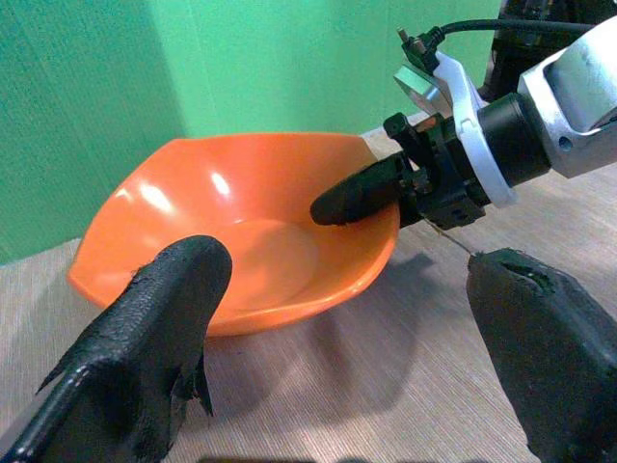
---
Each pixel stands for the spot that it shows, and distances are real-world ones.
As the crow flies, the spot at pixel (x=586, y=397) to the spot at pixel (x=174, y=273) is 0.07 metres.
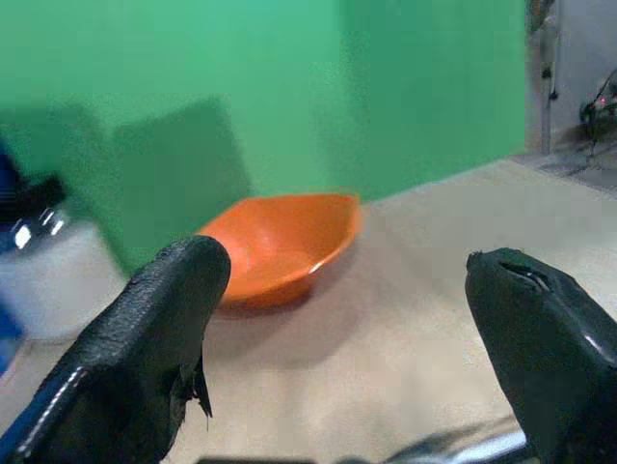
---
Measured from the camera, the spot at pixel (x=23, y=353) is 0.41 metres away.
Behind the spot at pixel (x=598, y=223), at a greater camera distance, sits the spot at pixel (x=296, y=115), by 0.10 metres.
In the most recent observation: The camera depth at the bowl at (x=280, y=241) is 0.46 metres.
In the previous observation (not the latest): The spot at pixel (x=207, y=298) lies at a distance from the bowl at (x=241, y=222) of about 0.23 metres.
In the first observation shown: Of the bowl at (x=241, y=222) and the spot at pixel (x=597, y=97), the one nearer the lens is the spot at pixel (x=597, y=97).
